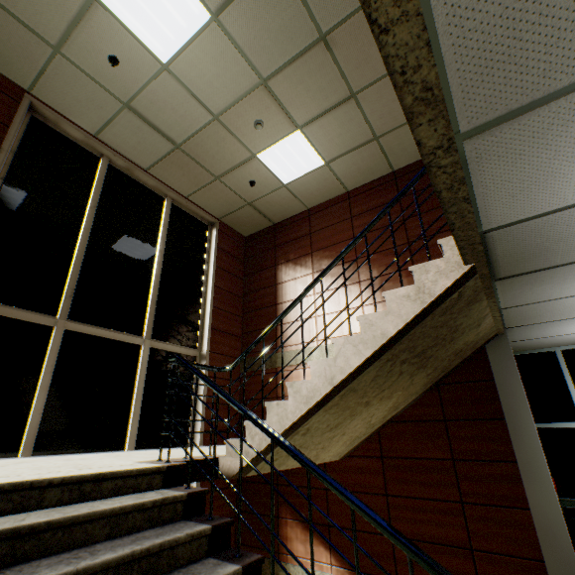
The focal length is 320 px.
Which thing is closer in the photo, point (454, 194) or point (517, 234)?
point (454, 194)

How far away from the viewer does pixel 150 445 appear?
5.14 m

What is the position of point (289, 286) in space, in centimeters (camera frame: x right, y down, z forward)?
(4, -2, 712)

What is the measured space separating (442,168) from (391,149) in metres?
4.97

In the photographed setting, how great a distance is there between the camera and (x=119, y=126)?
5.37 meters

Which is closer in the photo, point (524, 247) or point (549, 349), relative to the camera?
point (524, 247)

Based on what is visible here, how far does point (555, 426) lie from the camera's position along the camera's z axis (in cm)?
540

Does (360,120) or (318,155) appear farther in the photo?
(318,155)

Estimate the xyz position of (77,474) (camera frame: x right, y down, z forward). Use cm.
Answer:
(-142, 127, 209)

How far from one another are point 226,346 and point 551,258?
5736mm

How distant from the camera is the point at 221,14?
400 cm

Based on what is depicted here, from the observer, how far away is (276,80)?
4.78 meters

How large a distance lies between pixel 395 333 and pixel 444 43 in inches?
81.0

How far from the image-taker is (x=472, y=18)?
111 centimetres

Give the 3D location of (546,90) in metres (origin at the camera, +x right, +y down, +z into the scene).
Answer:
(1.08, -0.82, 1.36)

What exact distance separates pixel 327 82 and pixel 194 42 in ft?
6.39

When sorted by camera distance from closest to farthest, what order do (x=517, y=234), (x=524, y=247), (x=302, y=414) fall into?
(x=517, y=234), (x=524, y=247), (x=302, y=414)

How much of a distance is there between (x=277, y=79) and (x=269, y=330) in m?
3.76

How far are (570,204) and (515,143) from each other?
2.81 ft

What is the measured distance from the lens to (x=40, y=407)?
4006mm

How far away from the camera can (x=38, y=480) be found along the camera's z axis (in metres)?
1.90

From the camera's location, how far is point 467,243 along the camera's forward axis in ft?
7.50

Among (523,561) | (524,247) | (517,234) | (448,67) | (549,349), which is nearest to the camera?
(448,67)
